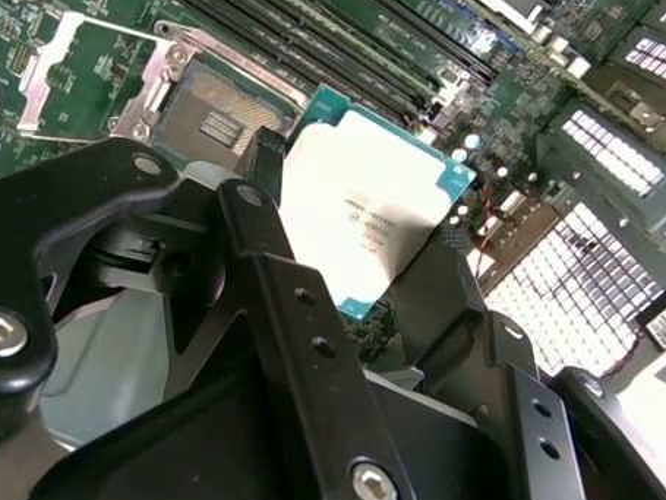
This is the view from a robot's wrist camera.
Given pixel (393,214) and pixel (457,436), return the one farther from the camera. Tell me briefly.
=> Pixel (393,214) is further away.
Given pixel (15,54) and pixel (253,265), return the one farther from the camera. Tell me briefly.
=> Pixel (15,54) is further away.
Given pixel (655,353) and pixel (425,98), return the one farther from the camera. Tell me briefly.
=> Pixel (425,98) is further away.
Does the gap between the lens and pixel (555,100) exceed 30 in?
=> no
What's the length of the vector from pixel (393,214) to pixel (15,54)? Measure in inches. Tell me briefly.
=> Close to 8.9 in.
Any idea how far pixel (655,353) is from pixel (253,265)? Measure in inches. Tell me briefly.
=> About 6.5 in.
